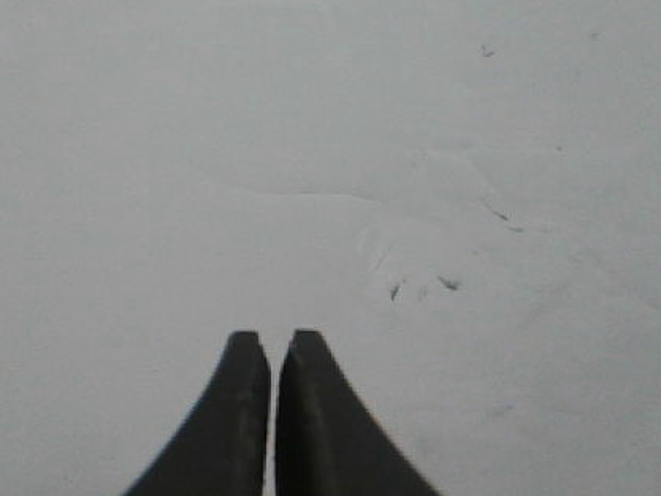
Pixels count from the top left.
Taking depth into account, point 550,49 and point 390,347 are one hundred six millimetres apart.
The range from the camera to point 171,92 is two hundred thirty-five millimetres.
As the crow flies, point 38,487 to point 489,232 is one hundred seventy-two millimetres.
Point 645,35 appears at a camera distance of two hundred thirty-eight millimetres.
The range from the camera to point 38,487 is two hundred sixty-eight millimetres.
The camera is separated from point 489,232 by two hundred fifty-two millimetres.
